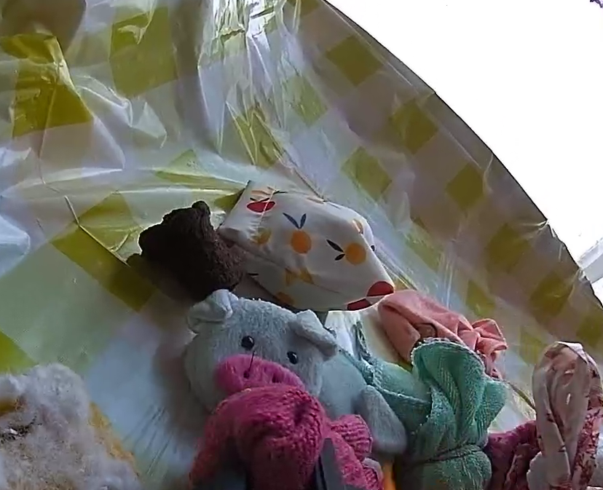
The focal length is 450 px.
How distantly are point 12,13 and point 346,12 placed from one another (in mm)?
495

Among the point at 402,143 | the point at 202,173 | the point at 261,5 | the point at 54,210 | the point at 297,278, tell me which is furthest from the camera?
the point at 402,143

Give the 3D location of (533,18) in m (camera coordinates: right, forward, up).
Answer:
(0.338, 0.540, 0.351)

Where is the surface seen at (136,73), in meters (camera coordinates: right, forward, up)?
(-0.103, 0.264, 0.116)

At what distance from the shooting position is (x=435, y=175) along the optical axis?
55.2 centimetres

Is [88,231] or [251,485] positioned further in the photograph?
[88,231]

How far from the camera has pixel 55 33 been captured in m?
0.19

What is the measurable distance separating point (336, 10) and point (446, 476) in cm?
54.1

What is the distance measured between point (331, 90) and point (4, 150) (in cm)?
41.0

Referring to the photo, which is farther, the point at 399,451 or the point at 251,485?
the point at 399,451

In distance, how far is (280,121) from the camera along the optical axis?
43.4 cm

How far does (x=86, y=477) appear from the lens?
10.0 centimetres

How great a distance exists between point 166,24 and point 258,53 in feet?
0.48

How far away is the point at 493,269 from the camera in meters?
0.59

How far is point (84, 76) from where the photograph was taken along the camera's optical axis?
0.22 meters

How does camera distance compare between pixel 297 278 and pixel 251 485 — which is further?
pixel 297 278

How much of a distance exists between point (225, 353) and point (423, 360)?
0.12m

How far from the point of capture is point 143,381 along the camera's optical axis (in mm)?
169

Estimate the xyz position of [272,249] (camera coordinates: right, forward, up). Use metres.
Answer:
(-0.016, 0.250, -0.002)

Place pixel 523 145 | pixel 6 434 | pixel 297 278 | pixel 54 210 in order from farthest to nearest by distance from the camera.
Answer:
pixel 523 145 → pixel 297 278 → pixel 54 210 → pixel 6 434

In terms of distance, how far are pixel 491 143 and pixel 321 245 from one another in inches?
20.87

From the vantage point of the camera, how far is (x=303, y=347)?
0.20 m

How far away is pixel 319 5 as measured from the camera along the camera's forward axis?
0.52 metres
